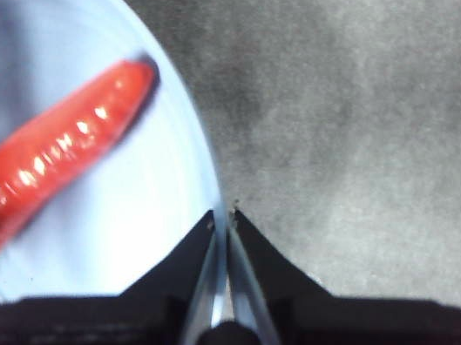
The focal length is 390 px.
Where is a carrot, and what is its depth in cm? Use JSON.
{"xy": [60, 155], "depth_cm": 16.0}
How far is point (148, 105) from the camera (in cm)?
15.5
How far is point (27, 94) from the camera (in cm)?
17.7
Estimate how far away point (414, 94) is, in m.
0.170
